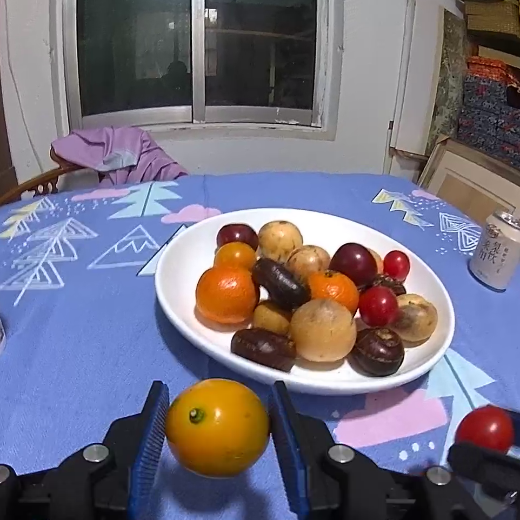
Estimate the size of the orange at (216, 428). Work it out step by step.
True size ≈ 3.5 cm
Opposite edges: (172, 451), (263, 405)
Apparent size = sqrt((263 - 172)^2 + (451 - 405)^2) = 102 px
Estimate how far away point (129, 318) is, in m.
0.272
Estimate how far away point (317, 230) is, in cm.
35.7
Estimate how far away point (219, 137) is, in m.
1.240
